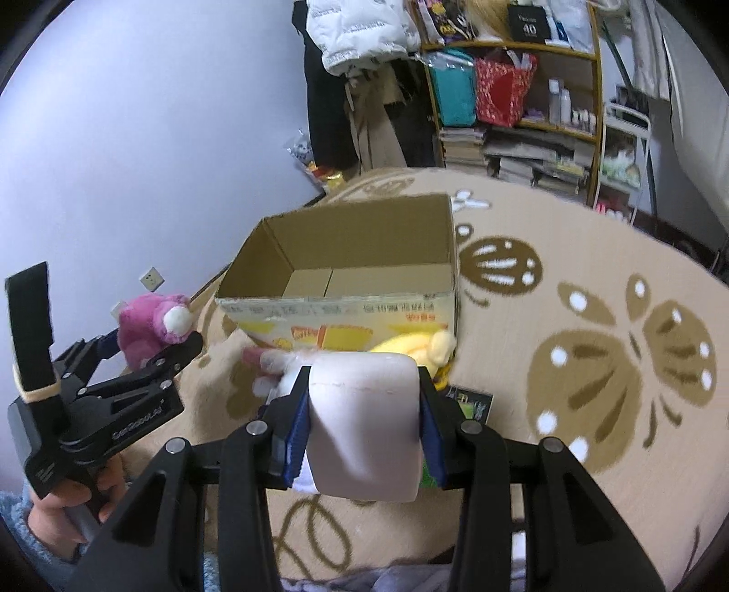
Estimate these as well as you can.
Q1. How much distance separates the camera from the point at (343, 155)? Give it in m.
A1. It's about 1.112 m away.

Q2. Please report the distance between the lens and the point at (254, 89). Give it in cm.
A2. That's 90.9 cm.

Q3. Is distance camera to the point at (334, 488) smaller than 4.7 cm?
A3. nope

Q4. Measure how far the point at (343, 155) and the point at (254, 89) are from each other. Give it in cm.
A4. 53.0 cm

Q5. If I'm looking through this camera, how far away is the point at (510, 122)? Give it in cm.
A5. The point at (510, 122) sits about 75.7 cm away.

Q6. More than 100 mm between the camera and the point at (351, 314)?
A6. yep

